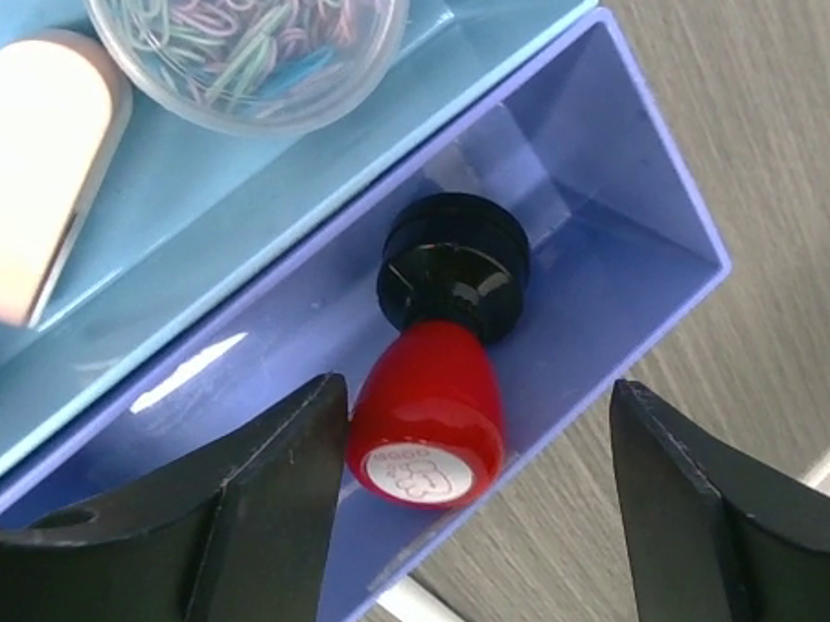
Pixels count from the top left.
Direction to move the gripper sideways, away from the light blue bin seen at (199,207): right.
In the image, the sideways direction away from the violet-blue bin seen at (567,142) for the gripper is left.
